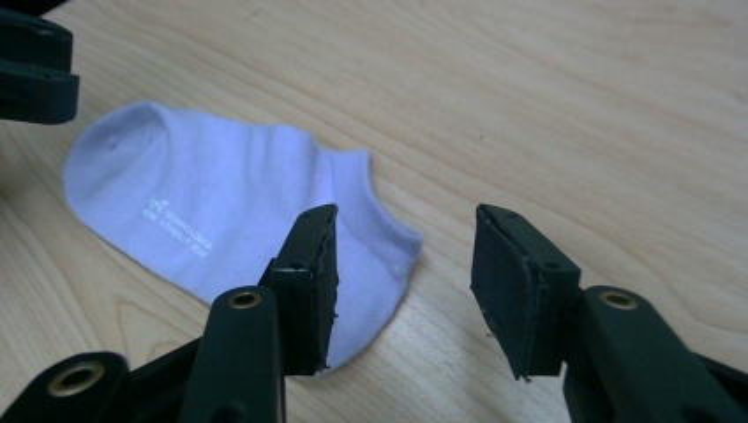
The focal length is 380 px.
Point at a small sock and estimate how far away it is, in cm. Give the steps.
Location: (193, 184)
Opposite edges: (198, 295), (288, 125)
Span in pixels = √((288 − 198)² + (295 − 125)²) = 192 px
Actual span ≈ 8.1 cm
Depth = focal length × actual span ÷ span in pixels = 380 × 8.1 ÷ 192 = 16.0 cm
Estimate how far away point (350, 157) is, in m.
0.172
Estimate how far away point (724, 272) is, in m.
0.128
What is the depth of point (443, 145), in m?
0.175
